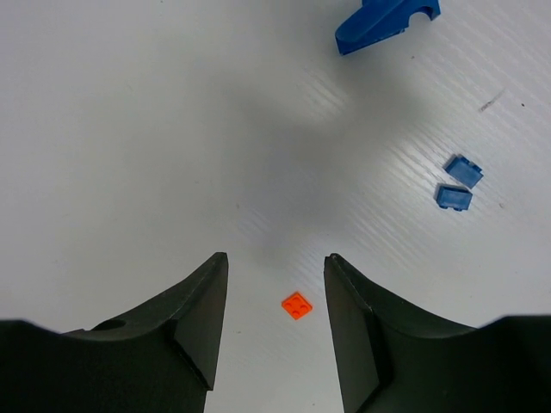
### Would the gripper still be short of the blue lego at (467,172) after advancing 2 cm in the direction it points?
Yes.

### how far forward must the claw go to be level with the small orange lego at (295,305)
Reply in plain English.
Close to 2.5 cm.

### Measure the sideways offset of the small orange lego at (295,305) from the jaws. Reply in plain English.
1.3 cm right, approximately.

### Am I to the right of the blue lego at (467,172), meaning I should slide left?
No.

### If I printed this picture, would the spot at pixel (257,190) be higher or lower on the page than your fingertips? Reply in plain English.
The spot at pixel (257,190) is higher in the picture.

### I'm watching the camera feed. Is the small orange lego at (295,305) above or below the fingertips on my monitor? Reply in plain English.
In the image, the small orange lego at (295,305) is below the fingertips.

